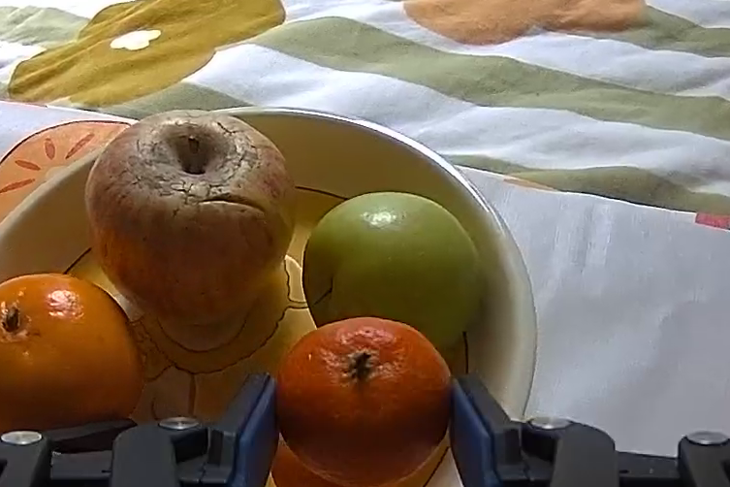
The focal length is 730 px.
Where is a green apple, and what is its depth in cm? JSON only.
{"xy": [394, 256], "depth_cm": 20.8}
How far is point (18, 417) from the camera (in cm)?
18.2
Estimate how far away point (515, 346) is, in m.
0.204
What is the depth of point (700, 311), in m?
0.242
